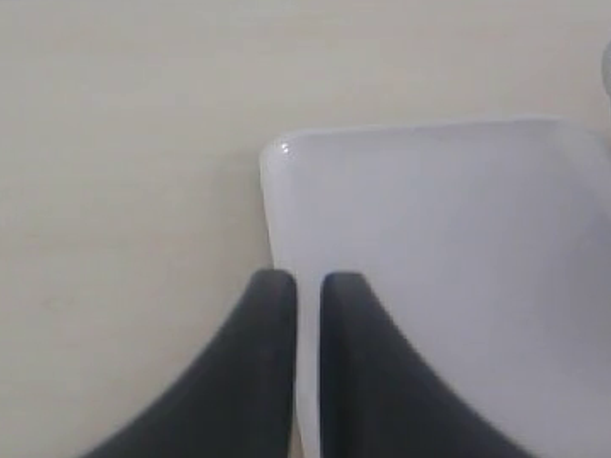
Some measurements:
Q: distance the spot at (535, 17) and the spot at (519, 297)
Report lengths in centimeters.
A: I get 30.7 centimeters.
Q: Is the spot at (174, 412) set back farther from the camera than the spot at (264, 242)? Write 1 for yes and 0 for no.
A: 0
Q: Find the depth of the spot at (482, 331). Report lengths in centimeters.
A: That's 36.5 centimeters.
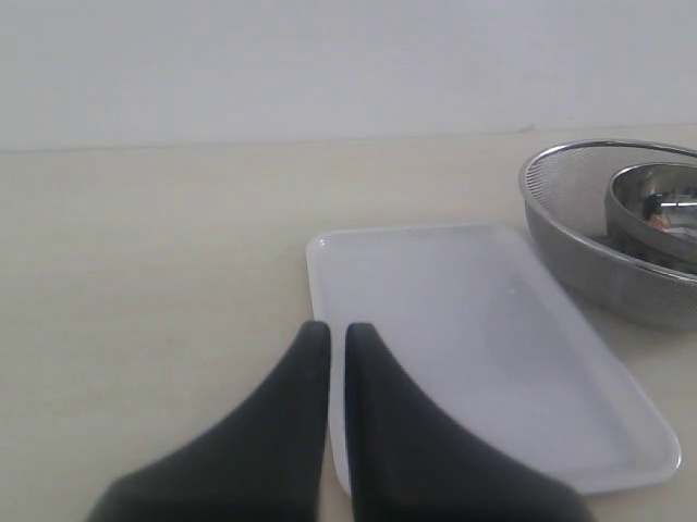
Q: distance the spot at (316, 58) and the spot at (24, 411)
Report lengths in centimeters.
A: I get 45.3 centimeters.
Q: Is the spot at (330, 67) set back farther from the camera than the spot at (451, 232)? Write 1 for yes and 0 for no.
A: 1
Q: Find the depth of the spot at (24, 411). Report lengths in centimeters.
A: That's 32.5 centimeters.
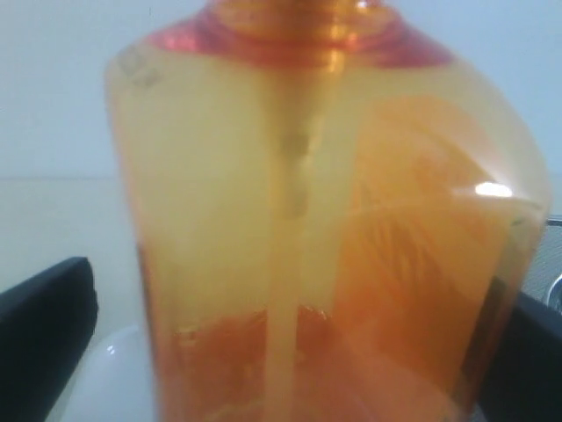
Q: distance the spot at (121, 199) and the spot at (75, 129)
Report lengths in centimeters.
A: I get 8.7 centimeters.
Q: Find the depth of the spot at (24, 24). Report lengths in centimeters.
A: That's 40.0 centimeters.
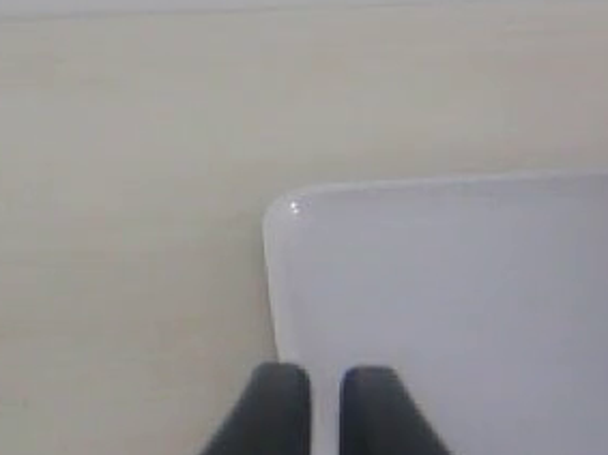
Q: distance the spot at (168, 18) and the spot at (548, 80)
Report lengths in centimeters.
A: I get 23.8 centimeters.
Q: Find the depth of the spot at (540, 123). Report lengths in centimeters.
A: That's 54.3 centimeters.
